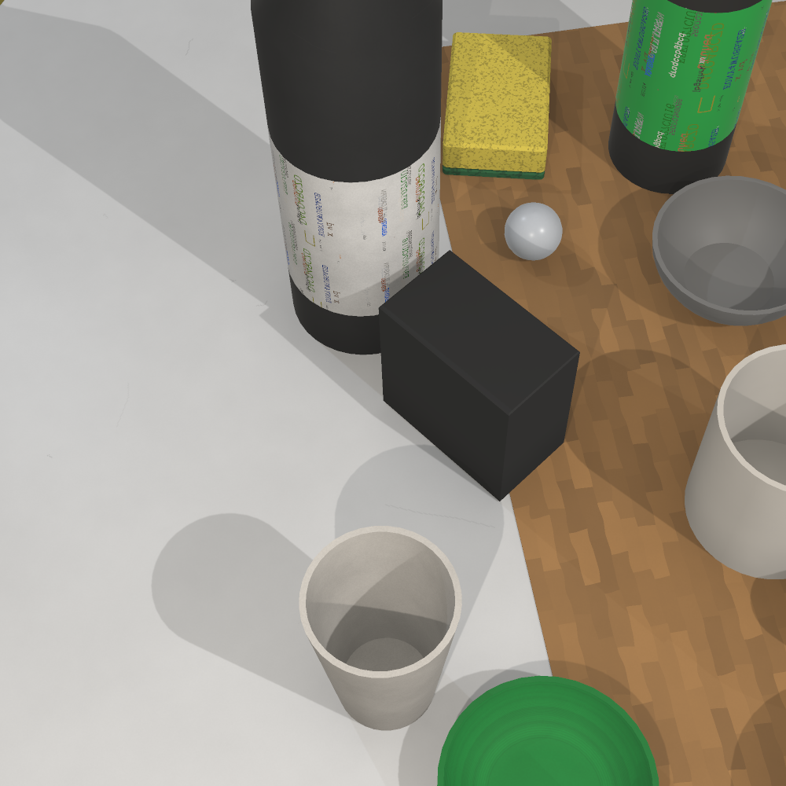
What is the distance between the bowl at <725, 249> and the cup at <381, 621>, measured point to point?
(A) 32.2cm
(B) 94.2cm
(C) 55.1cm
A

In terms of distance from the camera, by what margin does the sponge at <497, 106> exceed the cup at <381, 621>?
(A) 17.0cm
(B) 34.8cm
A

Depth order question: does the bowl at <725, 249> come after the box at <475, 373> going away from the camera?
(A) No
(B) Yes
B

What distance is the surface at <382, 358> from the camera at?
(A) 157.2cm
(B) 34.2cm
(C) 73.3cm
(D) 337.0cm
C

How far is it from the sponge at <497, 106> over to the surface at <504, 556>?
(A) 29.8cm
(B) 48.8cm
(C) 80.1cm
A

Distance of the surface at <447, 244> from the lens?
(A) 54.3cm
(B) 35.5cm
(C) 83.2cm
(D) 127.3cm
C

